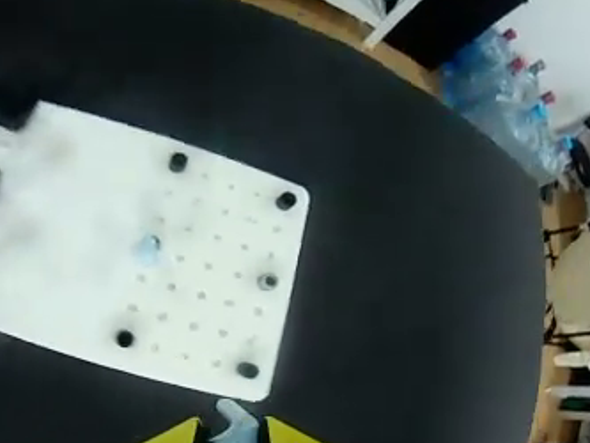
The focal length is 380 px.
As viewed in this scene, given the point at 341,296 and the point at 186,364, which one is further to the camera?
the point at 341,296

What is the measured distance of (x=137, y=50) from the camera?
0.264 metres

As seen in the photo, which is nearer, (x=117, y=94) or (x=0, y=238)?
(x=0, y=238)

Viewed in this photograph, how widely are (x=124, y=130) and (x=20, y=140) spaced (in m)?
0.076

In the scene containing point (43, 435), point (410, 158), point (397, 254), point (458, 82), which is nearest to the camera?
point (43, 435)

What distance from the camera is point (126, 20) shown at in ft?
0.884

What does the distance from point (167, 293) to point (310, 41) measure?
0.278 meters

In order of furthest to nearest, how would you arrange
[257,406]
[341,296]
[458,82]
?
[458,82] > [341,296] > [257,406]

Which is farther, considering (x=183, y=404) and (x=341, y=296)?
(x=341, y=296)

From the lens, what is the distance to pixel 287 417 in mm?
236

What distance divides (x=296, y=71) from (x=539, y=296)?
404 mm

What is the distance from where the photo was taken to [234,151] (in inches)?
10.79

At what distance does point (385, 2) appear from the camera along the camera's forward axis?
1.542 metres

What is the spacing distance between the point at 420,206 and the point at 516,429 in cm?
29.7

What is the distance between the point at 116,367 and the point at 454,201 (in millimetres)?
345

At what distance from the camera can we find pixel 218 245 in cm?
24.3

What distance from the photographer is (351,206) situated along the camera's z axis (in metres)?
0.306

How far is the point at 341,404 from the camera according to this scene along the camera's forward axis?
0.255 metres

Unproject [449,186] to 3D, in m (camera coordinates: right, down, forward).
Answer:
(0.162, -0.041, 0.372)

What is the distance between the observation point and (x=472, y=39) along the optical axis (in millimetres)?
1460

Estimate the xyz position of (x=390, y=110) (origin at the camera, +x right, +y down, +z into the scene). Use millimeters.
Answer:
(98, -115, 364)

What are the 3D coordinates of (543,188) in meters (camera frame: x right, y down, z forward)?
(1.480, -0.262, 1.881)

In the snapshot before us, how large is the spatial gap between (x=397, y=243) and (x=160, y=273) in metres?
0.198
